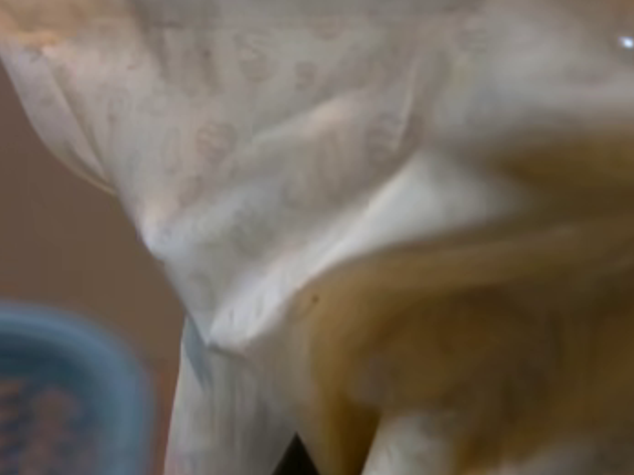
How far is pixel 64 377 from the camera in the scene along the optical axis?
35.3 cm

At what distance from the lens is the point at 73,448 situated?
0.380m

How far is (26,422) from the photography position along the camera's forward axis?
36.8 cm

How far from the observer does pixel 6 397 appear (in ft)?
1.171

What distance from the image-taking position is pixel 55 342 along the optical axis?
13.64 inches

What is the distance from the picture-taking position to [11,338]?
341mm

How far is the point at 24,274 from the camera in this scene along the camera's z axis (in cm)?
40.5

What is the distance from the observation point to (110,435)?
0.380 m

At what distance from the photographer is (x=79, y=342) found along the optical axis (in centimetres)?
34.9

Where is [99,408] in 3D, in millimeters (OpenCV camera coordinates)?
(-129, 102, 370)
